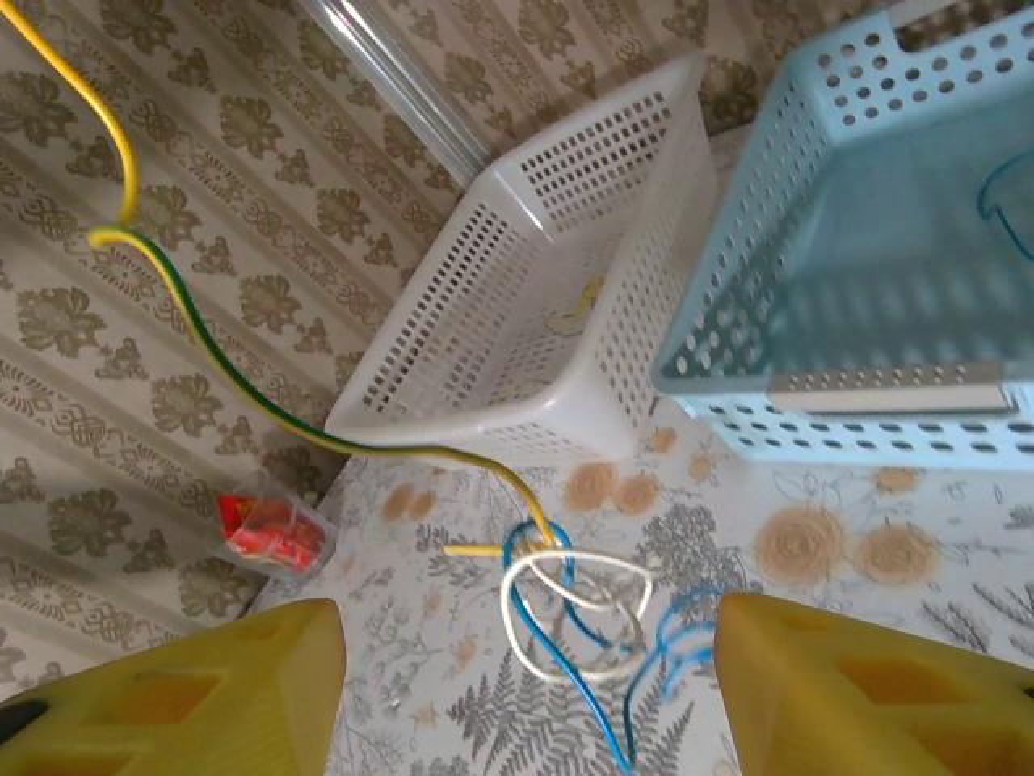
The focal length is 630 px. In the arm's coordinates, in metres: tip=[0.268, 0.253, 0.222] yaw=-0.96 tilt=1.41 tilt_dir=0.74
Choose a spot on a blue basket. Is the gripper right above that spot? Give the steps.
Blue basket: pixel (852, 327)
Going straight down, the gripper lands: below the picture
Offset right in the picture ≈ 0.082 m
Offset up in the picture ≈ 0.246 m
Picture right, in the arm's axes = (cos(yaw), sin(yaw)) = (cos(-0.96), sin(-0.96)) = (0.574, -0.819)
Picture up, in the arm's axes = (-sin(yaw), cos(yaw)) = (0.819, 0.574)
Move = offset right × picture right + offset up × picture up = 0.082 × (0.574, -0.819) + 0.246 × (0.819, 0.574) = (0.249, 0.074) m
Target = tip + move = (0.268, 0.253) + (0.249, 0.074) = (0.517, 0.327) m
Length of the move = √(0.249² + 0.074²) = 0.260 m
Lined up (within 0.02 m)? 0.260 ≥ 0.02, so no
